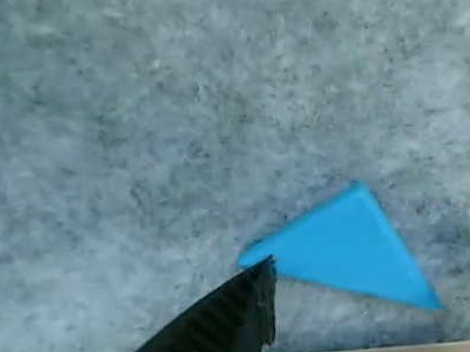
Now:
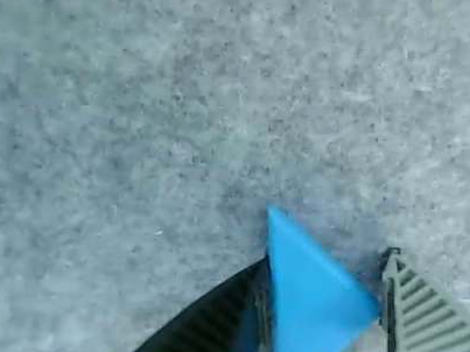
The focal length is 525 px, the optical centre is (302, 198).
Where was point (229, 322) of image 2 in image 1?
on the gripper
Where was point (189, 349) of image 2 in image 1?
on the gripper
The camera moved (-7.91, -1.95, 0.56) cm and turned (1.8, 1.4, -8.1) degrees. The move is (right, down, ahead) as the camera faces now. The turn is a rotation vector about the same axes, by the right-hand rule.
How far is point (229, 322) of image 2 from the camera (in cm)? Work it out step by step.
Same point in image 1: it moves with the camera, so can't triangulate
Depth by eye ≈ 10.6 cm
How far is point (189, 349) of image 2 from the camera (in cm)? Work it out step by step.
Same point in image 1: it moves with the camera, so can't triangulate
Depth by eye ≈ 9.8 cm
